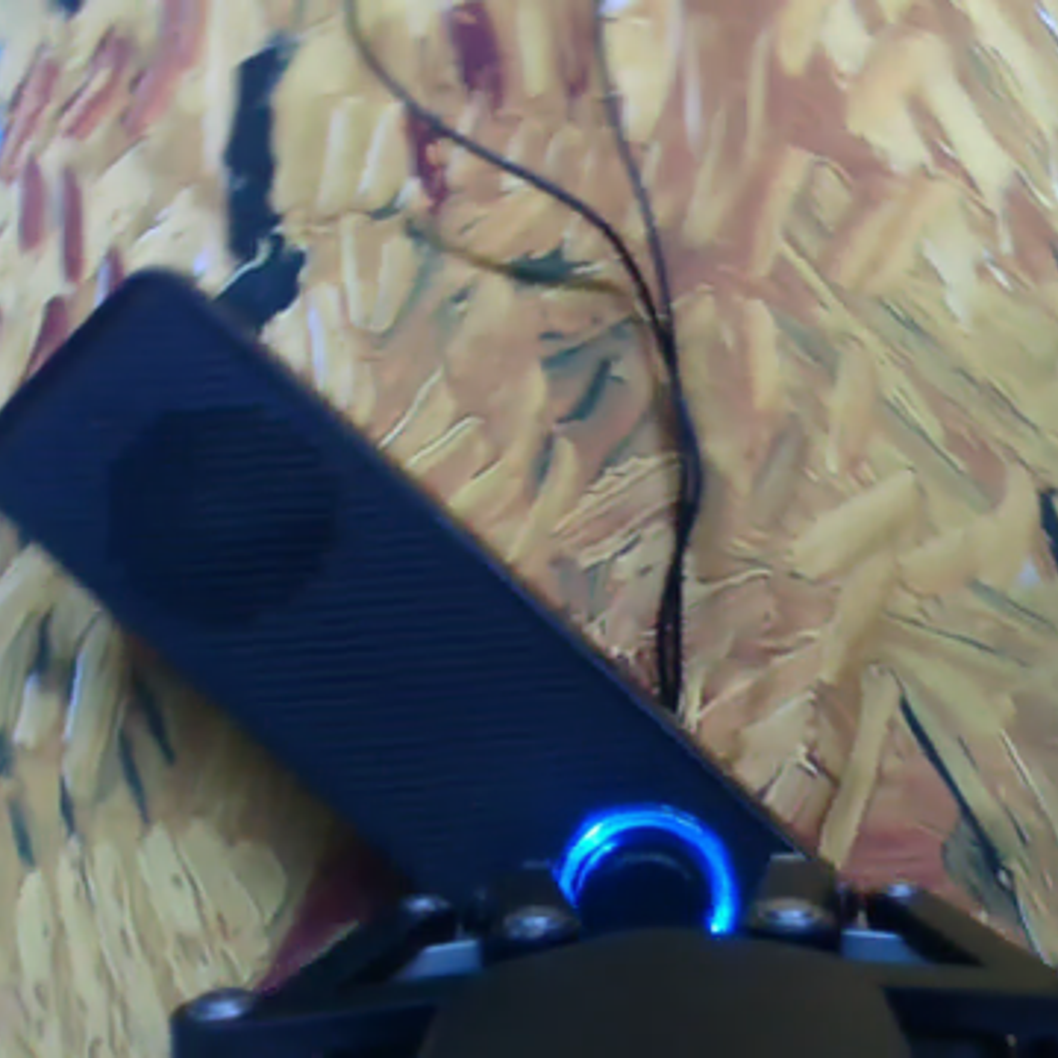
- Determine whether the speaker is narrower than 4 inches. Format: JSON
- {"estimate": true}
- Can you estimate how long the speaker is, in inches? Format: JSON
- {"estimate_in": 5.8}
